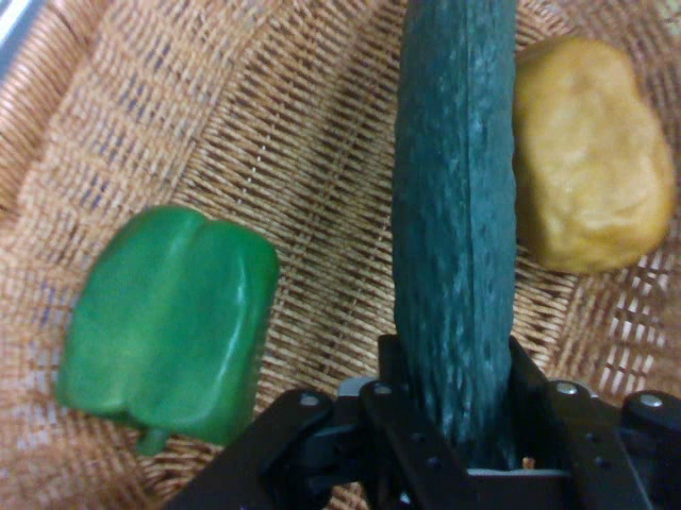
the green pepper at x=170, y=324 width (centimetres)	6.1
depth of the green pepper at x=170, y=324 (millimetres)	204
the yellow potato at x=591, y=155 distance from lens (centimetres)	22.7
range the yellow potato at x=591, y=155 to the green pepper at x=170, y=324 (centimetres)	15.4
